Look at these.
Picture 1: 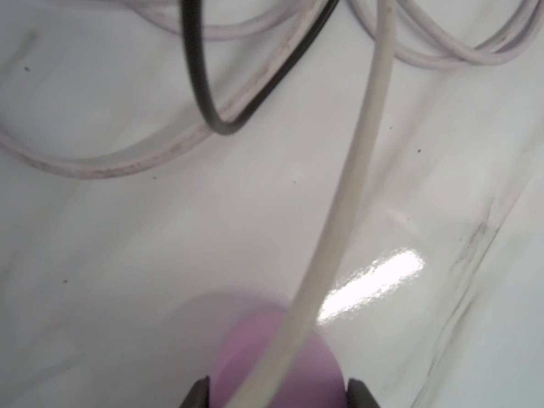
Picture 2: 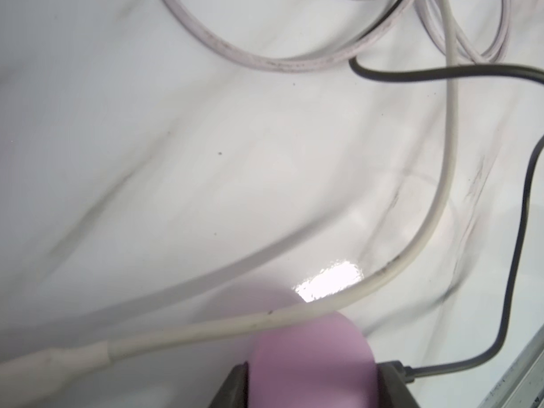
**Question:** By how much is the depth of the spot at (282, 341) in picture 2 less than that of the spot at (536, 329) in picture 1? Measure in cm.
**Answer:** 4.4 cm

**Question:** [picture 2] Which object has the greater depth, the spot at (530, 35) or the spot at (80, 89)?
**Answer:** the spot at (530, 35)

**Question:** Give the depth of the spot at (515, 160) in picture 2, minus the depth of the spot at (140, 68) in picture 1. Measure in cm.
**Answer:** 7.8 cm

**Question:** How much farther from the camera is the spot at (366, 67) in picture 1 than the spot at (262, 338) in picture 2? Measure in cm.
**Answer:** 2.8 cm

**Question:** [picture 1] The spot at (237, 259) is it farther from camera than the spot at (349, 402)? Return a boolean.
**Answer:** true

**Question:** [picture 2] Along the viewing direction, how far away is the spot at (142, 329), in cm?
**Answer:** 9.5 cm

